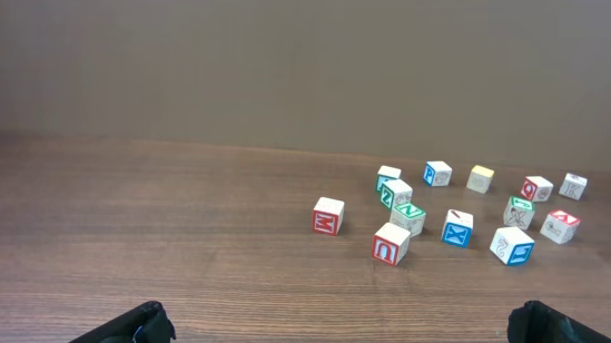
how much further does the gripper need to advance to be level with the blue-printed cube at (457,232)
29 cm forward.
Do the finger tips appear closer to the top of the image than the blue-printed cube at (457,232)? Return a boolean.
False.
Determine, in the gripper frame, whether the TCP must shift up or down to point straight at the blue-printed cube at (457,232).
Down.
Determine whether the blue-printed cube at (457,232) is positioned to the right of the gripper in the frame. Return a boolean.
True
